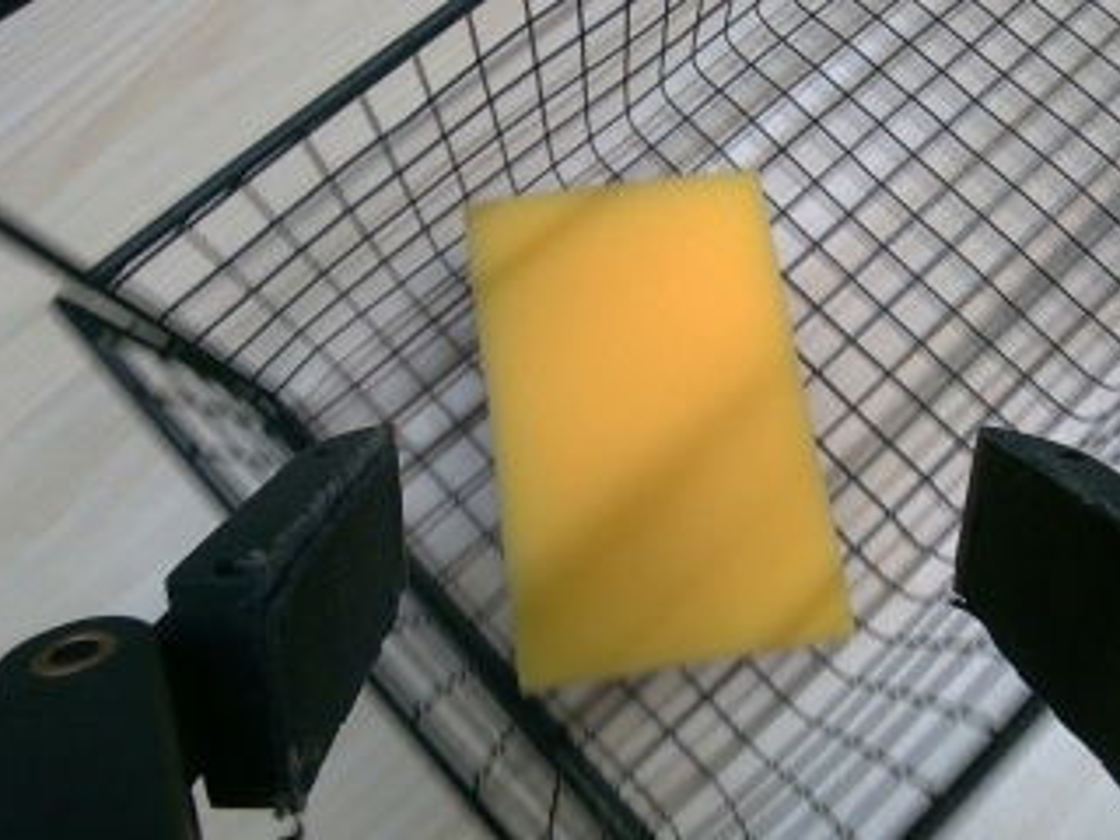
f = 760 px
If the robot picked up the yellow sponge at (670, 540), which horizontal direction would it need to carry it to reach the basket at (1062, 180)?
right
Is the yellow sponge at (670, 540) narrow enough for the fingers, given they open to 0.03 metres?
No.
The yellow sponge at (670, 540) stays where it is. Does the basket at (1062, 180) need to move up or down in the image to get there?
down
